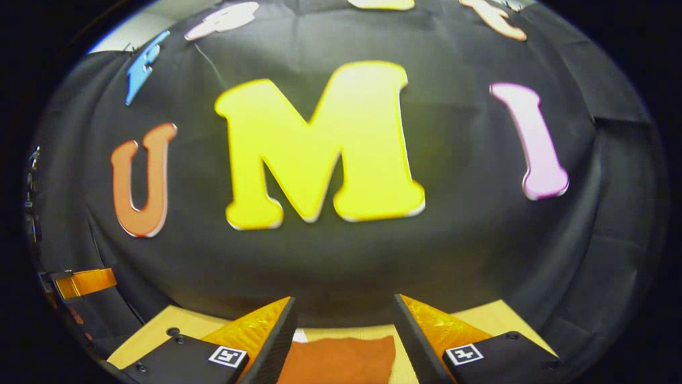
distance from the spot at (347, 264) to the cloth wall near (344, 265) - 0.6 centimetres.
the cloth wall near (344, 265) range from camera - 33.6 centimetres.
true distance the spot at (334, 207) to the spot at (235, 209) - 17.4 centimetres.
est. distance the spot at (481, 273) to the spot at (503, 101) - 41.2 centimetres.
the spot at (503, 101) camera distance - 31.4 centimetres.
